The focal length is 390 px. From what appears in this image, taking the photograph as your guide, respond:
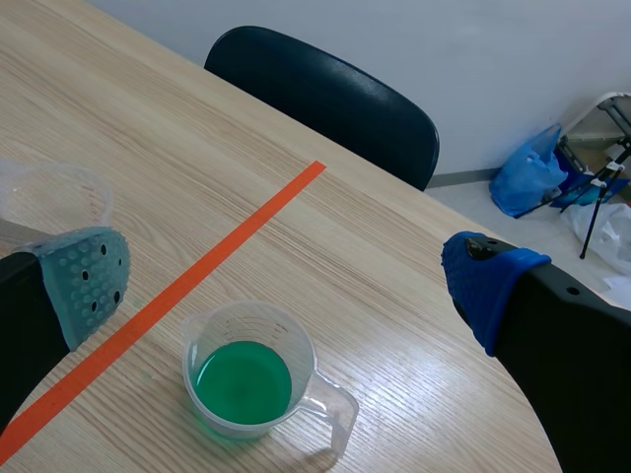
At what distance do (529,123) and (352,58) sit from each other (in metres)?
1.034

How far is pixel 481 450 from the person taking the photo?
13.87 inches

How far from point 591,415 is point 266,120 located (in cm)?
58.8

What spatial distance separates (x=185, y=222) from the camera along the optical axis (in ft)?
1.438

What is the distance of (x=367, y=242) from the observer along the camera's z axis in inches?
19.15

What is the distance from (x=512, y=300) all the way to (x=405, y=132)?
546 mm

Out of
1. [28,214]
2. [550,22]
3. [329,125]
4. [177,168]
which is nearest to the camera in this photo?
[28,214]

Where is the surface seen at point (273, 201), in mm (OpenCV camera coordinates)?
(-61, -42, 494)

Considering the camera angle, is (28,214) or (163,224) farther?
(163,224)

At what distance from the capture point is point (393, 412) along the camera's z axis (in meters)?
0.357

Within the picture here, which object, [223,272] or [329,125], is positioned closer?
[223,272]

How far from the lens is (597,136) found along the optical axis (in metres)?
1.962

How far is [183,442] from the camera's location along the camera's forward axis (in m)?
0.299

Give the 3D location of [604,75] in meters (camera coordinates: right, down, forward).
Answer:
(1.227, -0.690, 1.646)

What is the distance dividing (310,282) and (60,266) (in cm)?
34.8

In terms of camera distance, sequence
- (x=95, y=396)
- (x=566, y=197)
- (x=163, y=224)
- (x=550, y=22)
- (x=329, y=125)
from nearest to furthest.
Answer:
(x=95, y=396) < (x=163, y=224) < (x=329, y=125) < (x=550, y=22) < (x=566, y=197)

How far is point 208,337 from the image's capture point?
0.298m

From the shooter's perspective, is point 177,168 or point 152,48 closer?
point 177,168

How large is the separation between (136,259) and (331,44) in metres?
0.865

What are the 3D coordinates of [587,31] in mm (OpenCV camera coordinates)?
(969, -743, 1387)

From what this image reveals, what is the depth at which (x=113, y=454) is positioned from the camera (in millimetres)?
283

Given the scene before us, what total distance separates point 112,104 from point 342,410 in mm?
508

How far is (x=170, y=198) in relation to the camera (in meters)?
0.455
